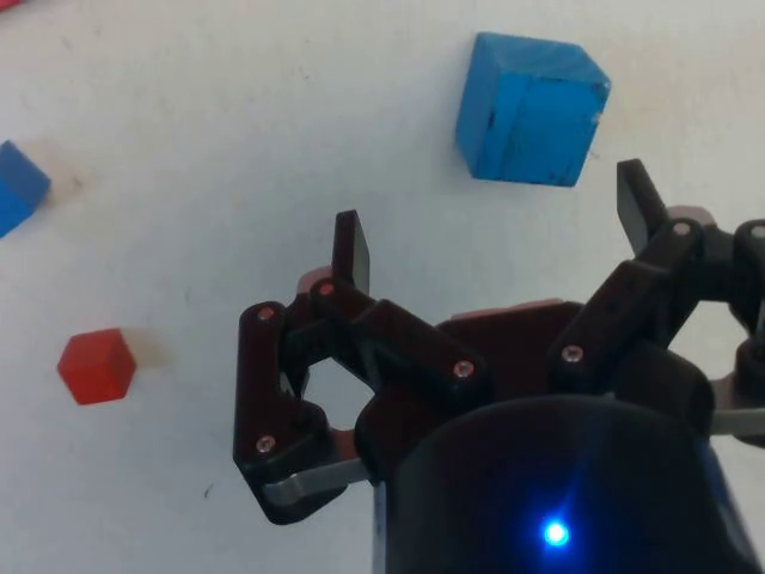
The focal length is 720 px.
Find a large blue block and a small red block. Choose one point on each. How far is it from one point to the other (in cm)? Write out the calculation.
Large blue block: at (528, 110), depth: about 29.9 cm
Small red block: at (96, 364), depth: about 39.7 cm
Difference across the image: about 24.3 cm
Depth difference = 39.7 - 29.9 = 9.8 cm
Distance = sqrt(difference across the image^2 + depth difference^2) = sqrt(24.3^2 + 9.8^2) = 26.2 cm
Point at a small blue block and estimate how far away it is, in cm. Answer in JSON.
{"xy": [18, 187], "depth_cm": 33.3}
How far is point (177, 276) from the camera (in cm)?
39.8
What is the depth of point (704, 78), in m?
0.35
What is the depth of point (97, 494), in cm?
50.1
